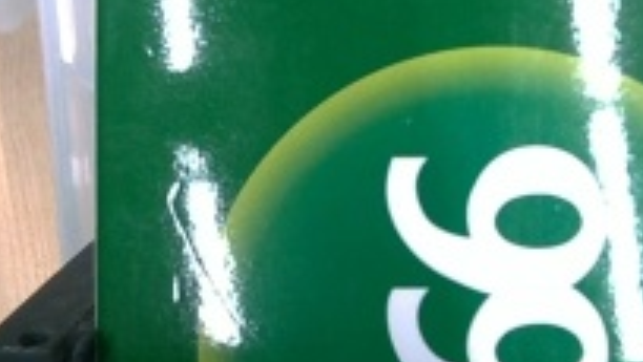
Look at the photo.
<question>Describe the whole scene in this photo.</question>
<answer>A shiny green surface with a yellow-green arc and white rounded characters fills most of the view, with bright reflections across it. At the left edge there is something pale and see-through over a light wood-like surface, and a dark object sits in the lower left corner.</answer>
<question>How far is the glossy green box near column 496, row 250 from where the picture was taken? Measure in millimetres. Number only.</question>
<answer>63</answer>
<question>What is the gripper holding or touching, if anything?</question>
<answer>Can't tell from this view</answer>
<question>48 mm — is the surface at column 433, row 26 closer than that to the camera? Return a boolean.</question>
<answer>False</answer>
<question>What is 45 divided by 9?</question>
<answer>5</answer>
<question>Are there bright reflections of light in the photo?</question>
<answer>Yes</answer>
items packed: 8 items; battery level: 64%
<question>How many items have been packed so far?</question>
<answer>8 items</answer>
